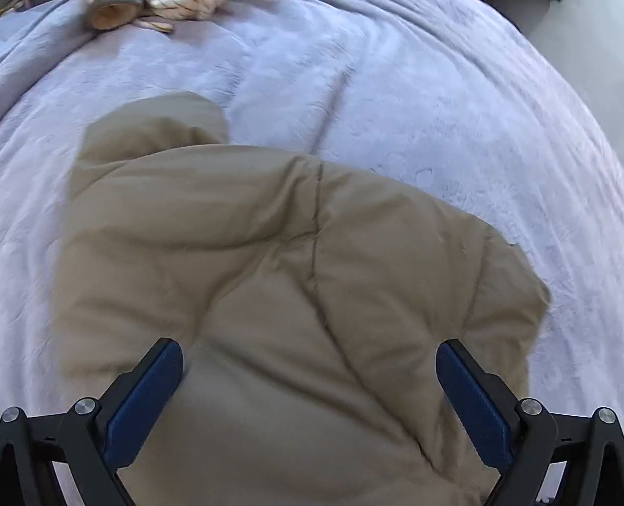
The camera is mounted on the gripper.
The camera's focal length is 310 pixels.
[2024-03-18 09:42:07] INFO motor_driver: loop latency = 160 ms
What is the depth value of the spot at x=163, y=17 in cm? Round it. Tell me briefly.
Roughly 39 centimeters from the viewpoint.
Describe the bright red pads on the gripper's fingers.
The pads on the gripper's fingers are dark blue, not bright red.
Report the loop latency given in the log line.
The loop latency is 160 ms.
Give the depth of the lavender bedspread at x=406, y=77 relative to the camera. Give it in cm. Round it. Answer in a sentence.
I'd say 38 centimeters.
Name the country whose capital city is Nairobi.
Nairobi is the capital of Kenya.
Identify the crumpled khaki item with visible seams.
It is a piece of khaki fabric with seams, probably a garment.
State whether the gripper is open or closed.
The gripper is open, with its two fingers spread well apart.
